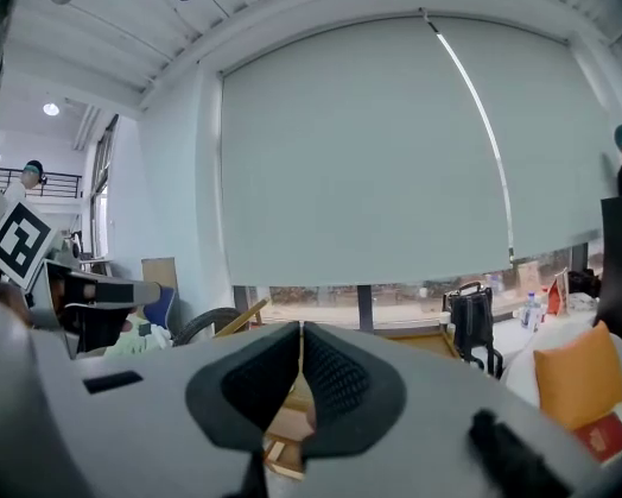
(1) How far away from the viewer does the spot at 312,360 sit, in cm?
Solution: 10.0 cm
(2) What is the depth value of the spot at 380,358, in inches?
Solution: 2.7 in
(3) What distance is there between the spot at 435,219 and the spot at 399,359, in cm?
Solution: 95.4 cm
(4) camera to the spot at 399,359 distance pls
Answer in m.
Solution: 0.068 m
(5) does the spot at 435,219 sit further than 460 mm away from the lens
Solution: yep
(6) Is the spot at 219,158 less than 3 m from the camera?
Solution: yep
